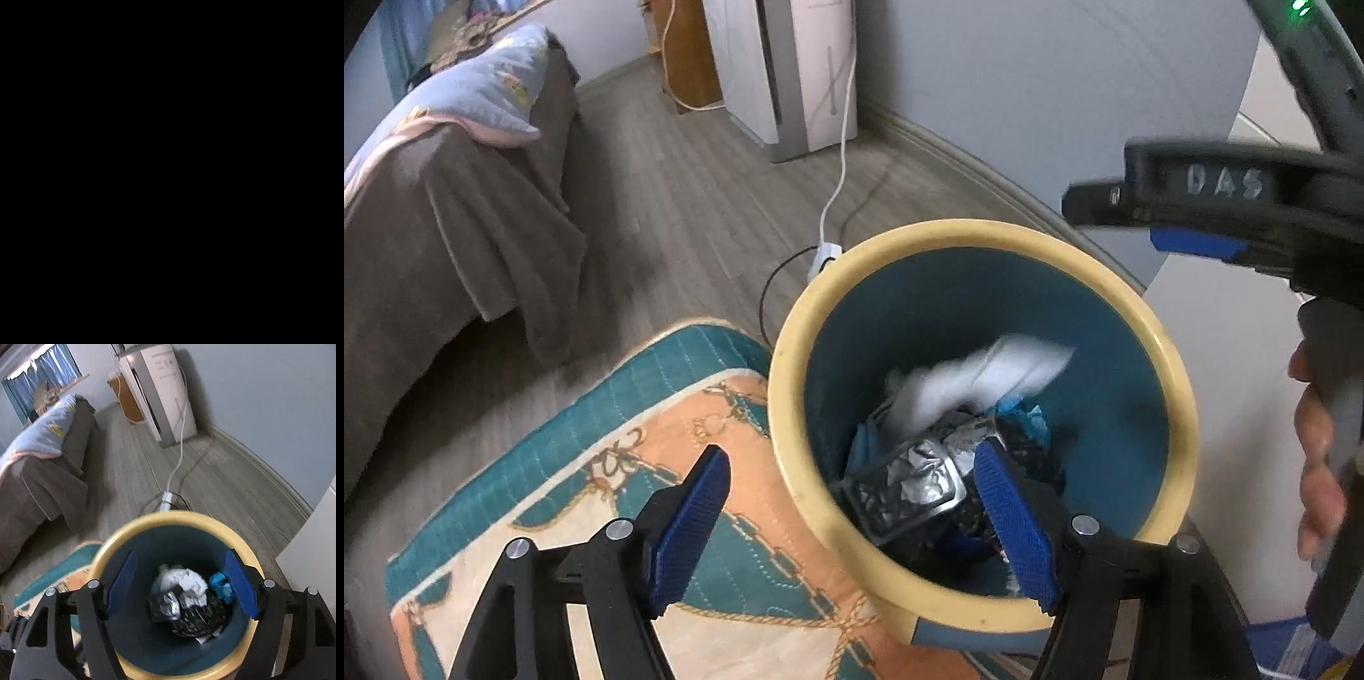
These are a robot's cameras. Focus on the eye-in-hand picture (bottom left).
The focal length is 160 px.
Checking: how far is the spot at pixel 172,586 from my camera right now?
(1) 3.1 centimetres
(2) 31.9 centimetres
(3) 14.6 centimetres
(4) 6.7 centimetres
(2) 31.9 centimetres
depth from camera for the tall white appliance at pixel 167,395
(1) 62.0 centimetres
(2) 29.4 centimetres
(1) 62.0 centimetres
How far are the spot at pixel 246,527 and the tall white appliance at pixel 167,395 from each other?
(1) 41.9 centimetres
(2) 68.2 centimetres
(2) 68.2 centimetres
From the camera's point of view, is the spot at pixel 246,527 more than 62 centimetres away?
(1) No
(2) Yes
(1) No
